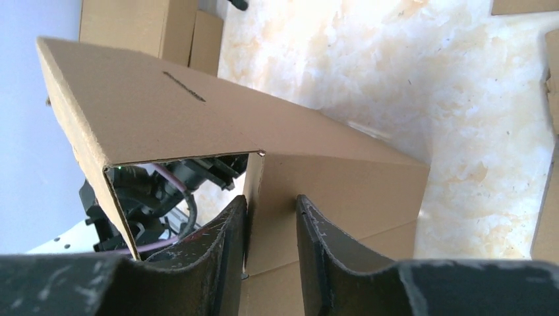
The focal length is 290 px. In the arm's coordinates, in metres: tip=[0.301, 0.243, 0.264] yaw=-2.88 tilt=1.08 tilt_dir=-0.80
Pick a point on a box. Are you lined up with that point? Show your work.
Box: pixel (144, 110)
Where the gripper would land, going straight down: (415, 180)
Gap right in the image ≈ -0.041 m
Gap up in the image ≈ 0.045 m
Image right, in the arm's axes = (cos(yaw), sin(yaw)) = (cos(-2.88), sin(-2.88)) = (-0.966, -0.259)
Image up, in the arm's axes = (-sin(yaw), cos(yaw)) = (0.259, -0.966)
Move = gap right × image right + gap up × image up = -0.041 × (-0.966, -0.259) + 0.045 × (0.259, -0.966) = (0.051, -0.033) m
Goal = tip + move = (0.301, 0.243) + (0.051, -0.033) = (0.352, 0.210) m
Length of the move = √(0.051² + (-0.033)²) = 0.061 m
Lined up (within 0.02 m)? 0.061 ≥ 0.02, so no
